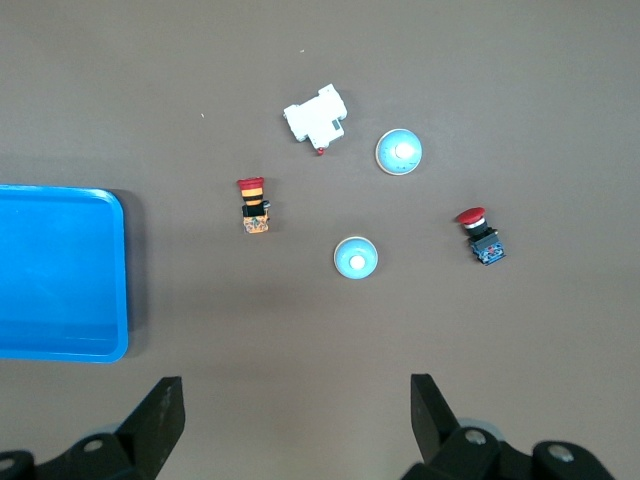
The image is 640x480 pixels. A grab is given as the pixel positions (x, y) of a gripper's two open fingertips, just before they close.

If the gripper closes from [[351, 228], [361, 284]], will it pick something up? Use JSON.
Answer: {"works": true}

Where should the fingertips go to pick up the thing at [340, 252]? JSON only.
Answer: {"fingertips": [[329, 264], [381, 248]]}

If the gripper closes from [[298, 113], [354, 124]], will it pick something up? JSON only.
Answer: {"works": false, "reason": "finger_hits_object"}

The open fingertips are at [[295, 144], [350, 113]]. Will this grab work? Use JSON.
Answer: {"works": true}

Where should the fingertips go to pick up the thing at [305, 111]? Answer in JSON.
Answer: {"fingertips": [[309, 94], [335, 153]]}

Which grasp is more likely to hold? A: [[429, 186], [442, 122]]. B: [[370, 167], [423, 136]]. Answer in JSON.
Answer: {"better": "B", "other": "misses"}

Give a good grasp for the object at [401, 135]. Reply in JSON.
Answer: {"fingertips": [[387, 125], [407, 179]]}

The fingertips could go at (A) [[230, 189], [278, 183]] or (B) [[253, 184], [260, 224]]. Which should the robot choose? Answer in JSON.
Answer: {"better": "A", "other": "too_narrow"}

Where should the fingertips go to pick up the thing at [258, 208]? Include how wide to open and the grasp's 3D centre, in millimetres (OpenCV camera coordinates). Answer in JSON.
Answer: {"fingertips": [[237, 206], [276, 203]], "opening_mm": 57, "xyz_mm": [-94, -54, 563]}

